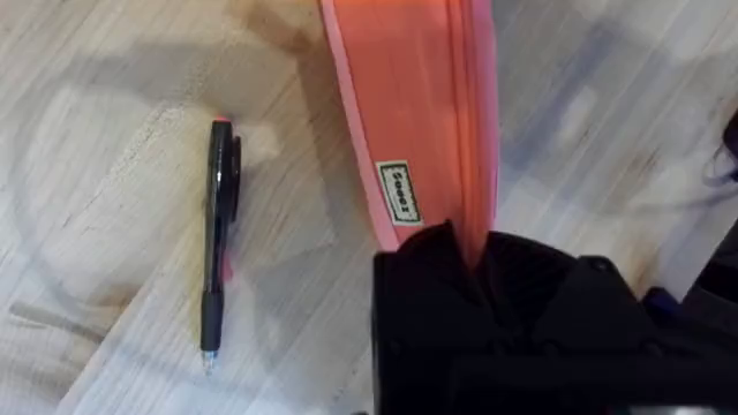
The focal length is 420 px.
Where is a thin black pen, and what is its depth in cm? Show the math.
Location: (218, 248)
Endpoints: (215, 358), (226, 119)
Span in the image = sqrt((226 - 215)^2 + (358 - 119)^2) = 239 px
Actual span: about 13.5 cm
Distance from the camera = focal length * actual span / span in the image = 420 * 13.5 / 239 = 23.7 cm
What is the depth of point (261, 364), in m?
0.26
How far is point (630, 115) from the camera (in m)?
0.31
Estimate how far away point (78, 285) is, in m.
0.22
